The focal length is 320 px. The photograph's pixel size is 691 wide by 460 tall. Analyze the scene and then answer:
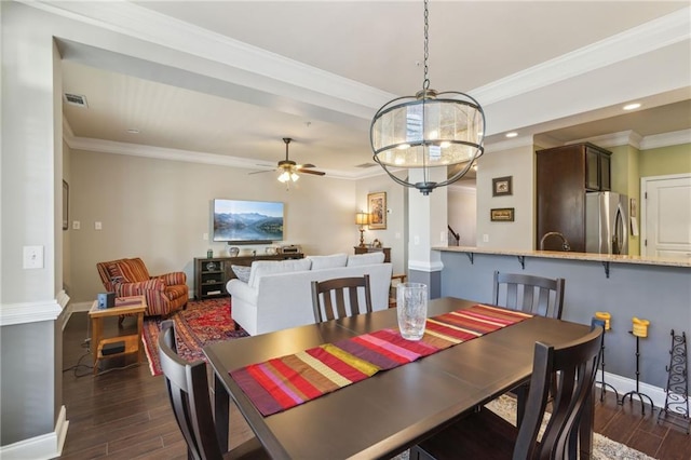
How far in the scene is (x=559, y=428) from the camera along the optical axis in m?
0.97

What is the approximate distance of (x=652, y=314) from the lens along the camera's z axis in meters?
2.37

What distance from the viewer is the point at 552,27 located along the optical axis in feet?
7.36

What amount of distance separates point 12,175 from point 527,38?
3.44 meters

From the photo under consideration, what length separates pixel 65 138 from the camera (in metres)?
4.55

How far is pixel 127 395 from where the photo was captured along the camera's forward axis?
99.5 inches

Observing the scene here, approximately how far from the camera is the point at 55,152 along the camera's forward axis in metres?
1.89

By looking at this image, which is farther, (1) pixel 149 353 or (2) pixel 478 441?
(1) pixel 149 353

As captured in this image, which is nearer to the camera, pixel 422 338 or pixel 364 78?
pixel 422 338

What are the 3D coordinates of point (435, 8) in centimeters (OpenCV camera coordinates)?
(58, -142, 203)

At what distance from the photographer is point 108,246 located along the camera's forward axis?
522 centimetres

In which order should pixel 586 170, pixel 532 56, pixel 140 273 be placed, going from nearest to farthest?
pixel 532 56 < pixel 586 170 < pixel 140 273

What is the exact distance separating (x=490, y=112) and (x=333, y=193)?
480cm

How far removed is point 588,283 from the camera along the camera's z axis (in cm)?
269

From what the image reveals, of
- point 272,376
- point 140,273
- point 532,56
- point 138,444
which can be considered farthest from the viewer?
point 140,273

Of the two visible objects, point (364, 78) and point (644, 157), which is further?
point (644, 157)

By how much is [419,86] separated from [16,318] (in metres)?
3.46

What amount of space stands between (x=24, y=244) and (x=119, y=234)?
13.3ft

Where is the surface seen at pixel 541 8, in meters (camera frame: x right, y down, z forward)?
(1.26, -1.43, 2.05)

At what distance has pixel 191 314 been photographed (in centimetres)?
475

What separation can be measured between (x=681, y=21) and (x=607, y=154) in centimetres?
268

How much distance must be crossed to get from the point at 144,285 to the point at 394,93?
3.99m

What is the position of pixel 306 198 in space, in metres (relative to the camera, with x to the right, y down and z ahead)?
(-0.90, -0.73, 7.28)
